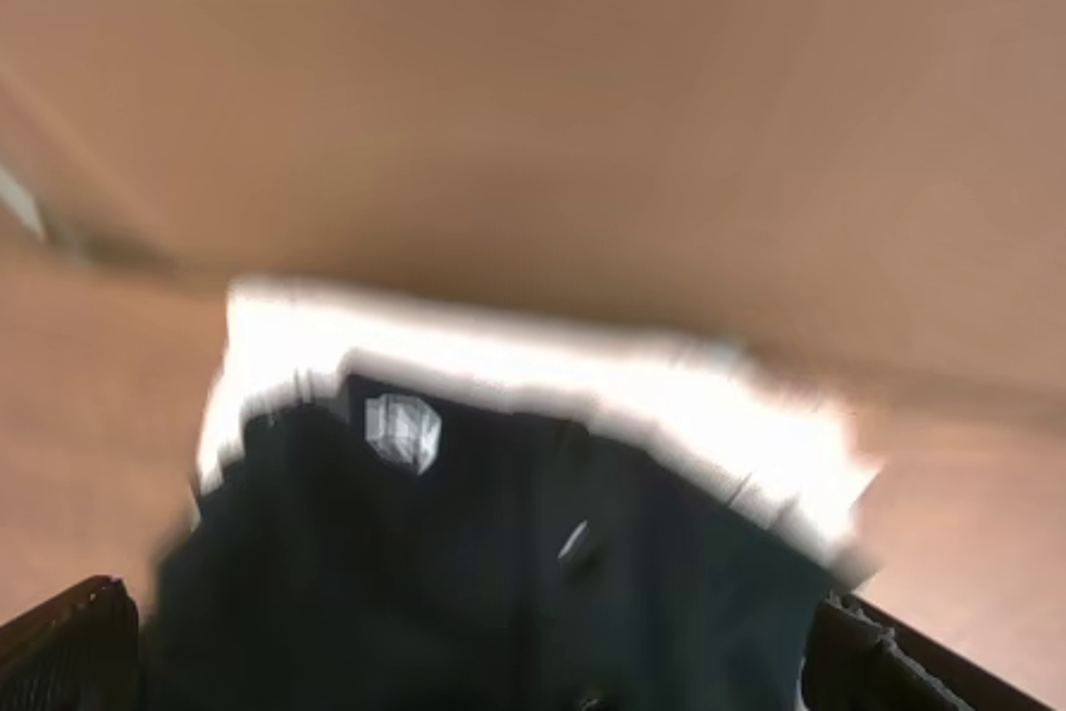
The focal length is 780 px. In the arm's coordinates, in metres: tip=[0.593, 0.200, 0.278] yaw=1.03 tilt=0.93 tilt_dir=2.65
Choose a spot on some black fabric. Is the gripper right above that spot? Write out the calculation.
Black fabric: at (387, 640)
Going straight down, the gripper lands at: (499, 689)
Gap right in the picture ≈ -0.032 m
Gap up in the picture ≈ 0.012 m
Picture right, in the arm's axes = (cos(yaw), sin(yaw)) = (cos(1.03), sin(1.03)) = (0.515, 0.857)
Picture up, in the arm's axes = (-sin(yaw), cos(yaw)) = (-0.857, 0.515)
Move = gap right × picture right + gap up × picture up = -0.032 × (0.515, 0.857) + 0.012 × (-0.857, 0.515) = (-0.027, -0.021) m
Target = tip + move = (0.593, 0.200) + (-0.027, -0.021) = (0.566, 0.179) m
Distance to move = √((-0.027)² + (-0.021)²) = 0.034 m
Lined up (within 0.02 m)? 0.034 ≥ 0.02, so no
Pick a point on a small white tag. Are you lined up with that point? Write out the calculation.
Small white tag: at (404, 425)
Going straight down, the gripper lands at: (499, 689)
Gap right in the picture ≈ -0.034 m
Gap up in the picture ≈ 0.086 m
Picture right, in the arm's axes = (cos(yaw), sin(yaw)) = (cos(1.03), sin(1.03)) = (0.515, 0.857)
Picture up, in the arm's axes = (-sin(yaw), cos(yaw)) = (-0.857, 0.515)
Move = gap right × picture right + gap up × picture up = -0.034 × (0.515, 0.857) + 0.086 × (-0.857, 0.515) = (-0.091, 0.015) m
Target = tip + move = (0.593, 0.200) + (-0.091, 0.015) = (0.502, 0.215) m
Distance to move = √((-0.091)² + 0.015²) = 0.092 m
Lined up (within 0.02 m)? 0.092 ≥ 0.02, so no
